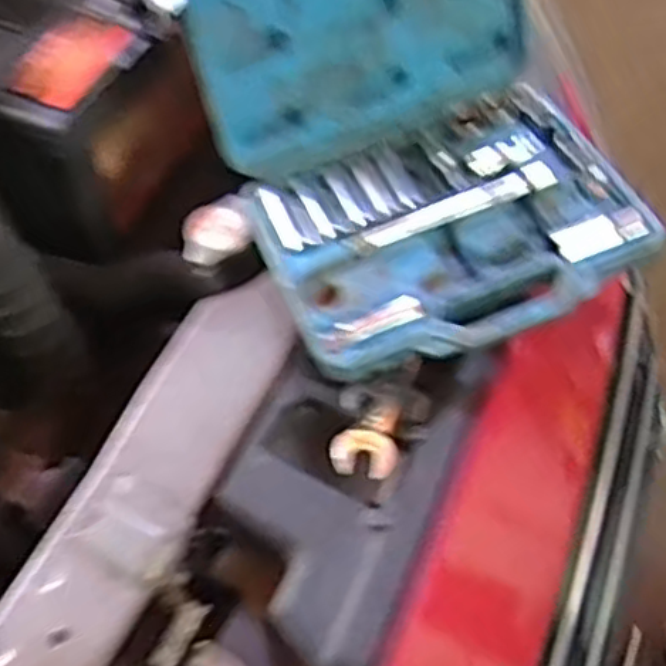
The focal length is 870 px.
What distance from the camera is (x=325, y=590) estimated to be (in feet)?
1.746

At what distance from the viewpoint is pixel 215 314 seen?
594 mm

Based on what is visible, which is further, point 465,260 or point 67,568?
point 465,260

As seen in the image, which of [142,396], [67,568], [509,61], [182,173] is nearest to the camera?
[67,568]

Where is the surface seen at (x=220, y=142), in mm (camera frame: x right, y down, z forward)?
(-80, -136, 616)

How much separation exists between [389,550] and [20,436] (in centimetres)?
33.9

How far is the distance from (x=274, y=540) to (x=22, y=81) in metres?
0.390

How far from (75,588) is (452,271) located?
1.007ft

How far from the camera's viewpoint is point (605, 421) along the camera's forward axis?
2.124 ft

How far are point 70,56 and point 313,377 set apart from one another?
319mm

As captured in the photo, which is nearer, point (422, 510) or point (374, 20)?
point (422, 510)

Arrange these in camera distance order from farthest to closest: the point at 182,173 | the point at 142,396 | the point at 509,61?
1. the point at 182,173
2. the point at 509,61
3. the point at 142,396

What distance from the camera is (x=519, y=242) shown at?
594 mm

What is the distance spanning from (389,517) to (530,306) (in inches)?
6.19

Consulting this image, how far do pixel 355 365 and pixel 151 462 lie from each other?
14.3 cm

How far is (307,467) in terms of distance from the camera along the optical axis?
0.560 meters

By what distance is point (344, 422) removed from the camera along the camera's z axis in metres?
0.563

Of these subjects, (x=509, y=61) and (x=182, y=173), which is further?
(x=182, y=173)

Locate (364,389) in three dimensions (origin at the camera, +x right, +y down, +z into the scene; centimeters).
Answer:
(2.0, 3.7, 57.5)

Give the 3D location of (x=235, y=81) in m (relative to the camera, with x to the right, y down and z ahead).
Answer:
(-0.068, -0.174, 0.595)

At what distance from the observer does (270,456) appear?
1.849ft

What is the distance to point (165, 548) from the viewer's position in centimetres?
52.1

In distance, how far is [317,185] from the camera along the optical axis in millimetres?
623
